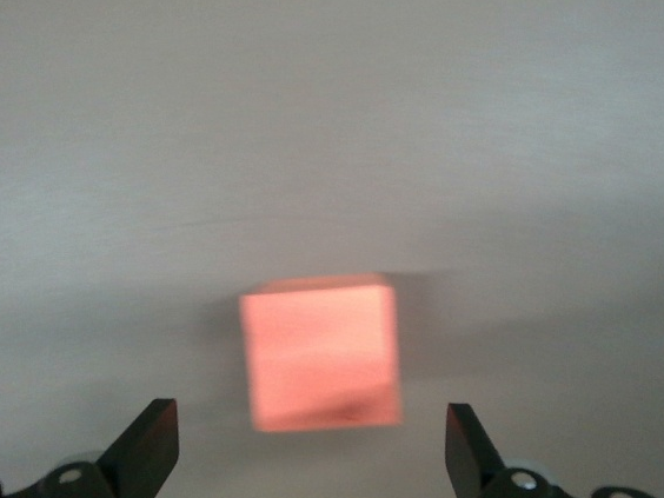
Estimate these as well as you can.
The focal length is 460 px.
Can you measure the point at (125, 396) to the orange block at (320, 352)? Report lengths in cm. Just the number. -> 13.5
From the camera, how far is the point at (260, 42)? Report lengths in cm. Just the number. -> 24.2
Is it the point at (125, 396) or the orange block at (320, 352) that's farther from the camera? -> point at (125, 396)
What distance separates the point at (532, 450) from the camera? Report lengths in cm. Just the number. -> 24.9
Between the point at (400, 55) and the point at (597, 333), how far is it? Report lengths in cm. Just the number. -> 18.4
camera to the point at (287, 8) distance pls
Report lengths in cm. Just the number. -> 24.1
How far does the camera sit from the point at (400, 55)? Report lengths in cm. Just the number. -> 24.1
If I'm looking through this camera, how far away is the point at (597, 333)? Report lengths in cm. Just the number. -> 24.5
